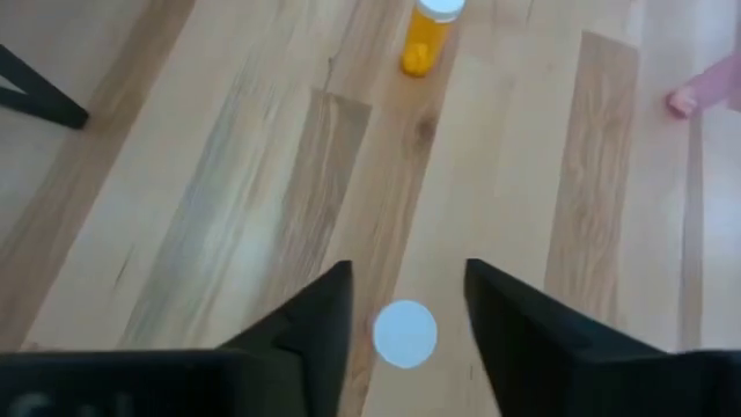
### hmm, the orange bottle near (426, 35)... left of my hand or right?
right

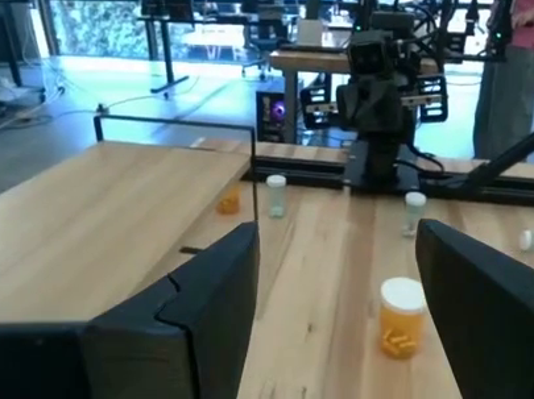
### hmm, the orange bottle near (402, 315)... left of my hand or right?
right

